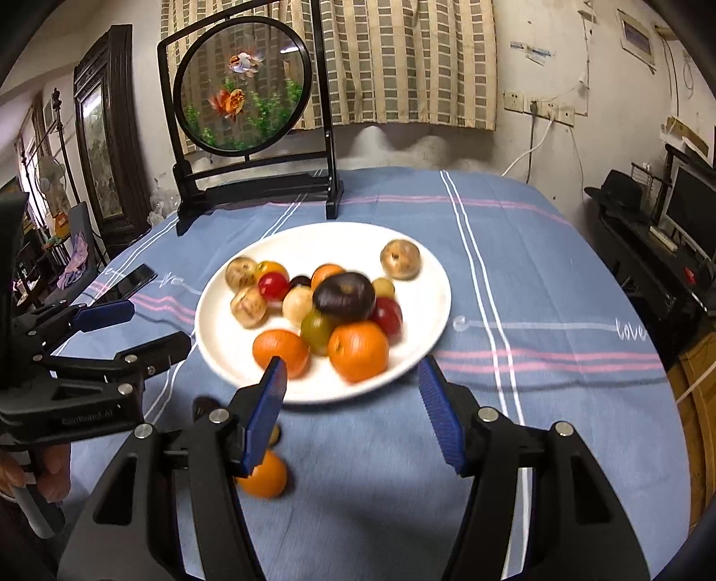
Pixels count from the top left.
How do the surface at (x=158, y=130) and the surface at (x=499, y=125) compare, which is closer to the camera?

the surface at (x=499, y=125)

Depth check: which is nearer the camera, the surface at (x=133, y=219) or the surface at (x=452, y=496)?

the surface at (x=452, y=496)

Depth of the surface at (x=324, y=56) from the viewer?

approx. 33.8 cm

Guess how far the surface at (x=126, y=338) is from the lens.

approx. 26.6 cm

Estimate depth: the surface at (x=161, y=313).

approx. 29.1 cm

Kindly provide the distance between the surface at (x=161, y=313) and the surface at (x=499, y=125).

approx. 118.9 cm

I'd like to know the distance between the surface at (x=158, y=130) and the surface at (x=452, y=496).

approx. 178.5 cm

